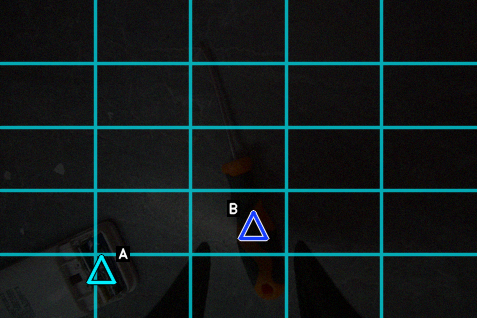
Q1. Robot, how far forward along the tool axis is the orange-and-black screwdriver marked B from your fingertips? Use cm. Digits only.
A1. 1.5

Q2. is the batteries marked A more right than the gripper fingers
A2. no

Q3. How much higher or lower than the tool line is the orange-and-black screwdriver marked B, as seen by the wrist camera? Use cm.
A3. 0.2 up

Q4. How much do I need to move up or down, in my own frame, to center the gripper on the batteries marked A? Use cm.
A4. 4.5 down

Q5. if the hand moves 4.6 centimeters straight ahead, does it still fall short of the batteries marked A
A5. no

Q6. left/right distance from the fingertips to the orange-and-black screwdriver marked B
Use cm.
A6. 0.3 to the right

